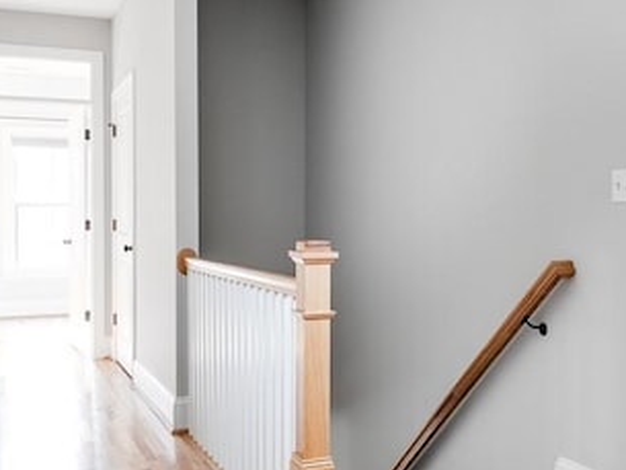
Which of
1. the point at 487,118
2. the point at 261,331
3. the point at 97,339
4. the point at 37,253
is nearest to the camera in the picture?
the point at 261,331

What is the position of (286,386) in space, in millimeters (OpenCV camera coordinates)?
(-83, 493, 2755)

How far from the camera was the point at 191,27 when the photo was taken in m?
4.32

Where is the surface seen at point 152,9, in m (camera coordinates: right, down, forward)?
(-0.91, -1.29, 4.88)

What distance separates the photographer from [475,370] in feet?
10.9

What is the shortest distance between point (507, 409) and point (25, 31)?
4737 mm

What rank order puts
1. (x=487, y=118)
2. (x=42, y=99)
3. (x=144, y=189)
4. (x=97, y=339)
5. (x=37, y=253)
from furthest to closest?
(x=37, y=253) > (x=42, y=99) > (x=97, y=339) > (x=144, y=189) > (x=487, y=118)

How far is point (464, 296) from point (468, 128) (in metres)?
0.76

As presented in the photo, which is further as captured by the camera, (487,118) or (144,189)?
(144,189)

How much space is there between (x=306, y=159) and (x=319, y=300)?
131 inches

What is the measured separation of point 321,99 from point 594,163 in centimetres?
287

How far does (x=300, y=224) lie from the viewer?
5.77 meters

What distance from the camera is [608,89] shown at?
9.24ft

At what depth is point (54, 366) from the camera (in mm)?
6221

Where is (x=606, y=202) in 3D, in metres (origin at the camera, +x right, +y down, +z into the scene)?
(1.01, -0.11, 2.83)

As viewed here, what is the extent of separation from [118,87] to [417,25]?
2.76 meters

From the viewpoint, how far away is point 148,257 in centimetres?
507

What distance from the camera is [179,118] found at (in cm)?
429

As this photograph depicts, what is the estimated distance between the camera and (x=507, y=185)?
11.3 feet

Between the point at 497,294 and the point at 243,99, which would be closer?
the point at 497,294

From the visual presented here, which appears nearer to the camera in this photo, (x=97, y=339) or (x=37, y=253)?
(x=97, y=339)

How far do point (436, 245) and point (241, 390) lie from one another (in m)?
1.30

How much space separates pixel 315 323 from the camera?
99.6 inches
